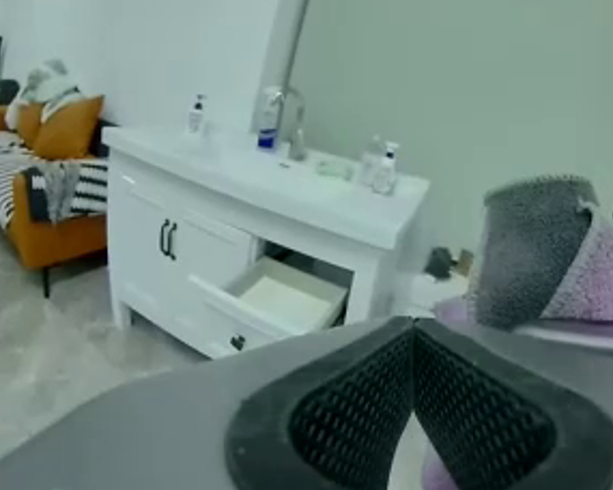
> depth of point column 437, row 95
About 1.097 m
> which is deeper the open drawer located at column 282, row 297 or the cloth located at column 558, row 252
The open drawer
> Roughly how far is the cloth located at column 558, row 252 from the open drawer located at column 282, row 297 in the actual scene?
About 0.827 m
